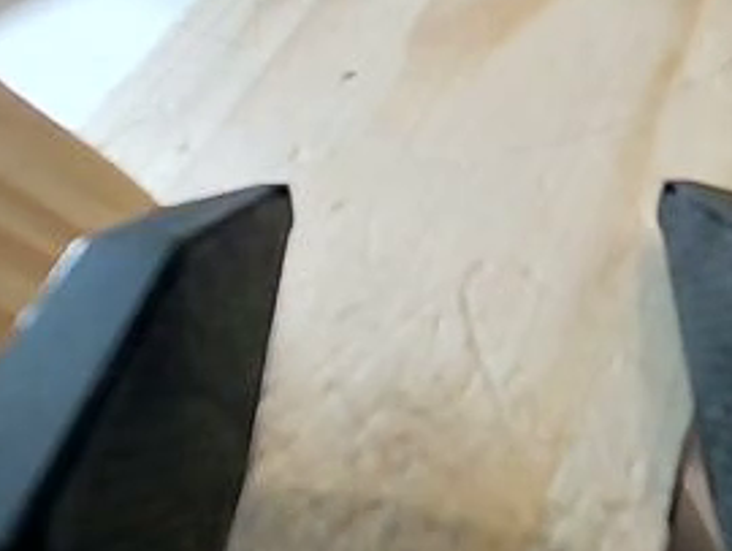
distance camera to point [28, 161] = 11.2 centimeters
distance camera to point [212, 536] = 8.2 centimeters
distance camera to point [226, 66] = 15.5 centimeters
